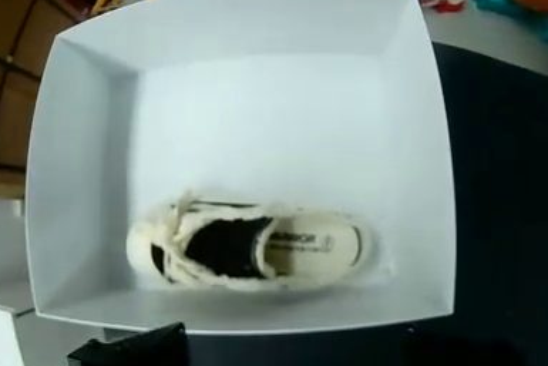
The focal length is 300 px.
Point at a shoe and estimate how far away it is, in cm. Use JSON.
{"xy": [246, 248], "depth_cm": 27.5}
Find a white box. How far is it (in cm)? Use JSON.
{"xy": [291, 91], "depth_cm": 33.9}
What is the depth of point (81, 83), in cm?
26.4
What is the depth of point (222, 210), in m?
0.257
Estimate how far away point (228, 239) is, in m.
0.282
